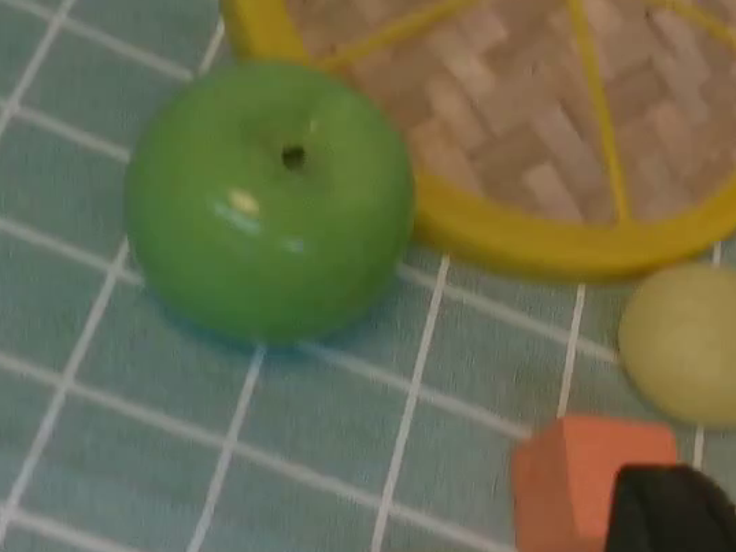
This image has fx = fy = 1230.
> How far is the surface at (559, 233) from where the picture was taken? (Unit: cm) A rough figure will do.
That's 39 cm.
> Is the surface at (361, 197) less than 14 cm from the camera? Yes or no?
No.
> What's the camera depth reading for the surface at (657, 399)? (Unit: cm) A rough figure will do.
About 38 cm from the camera.
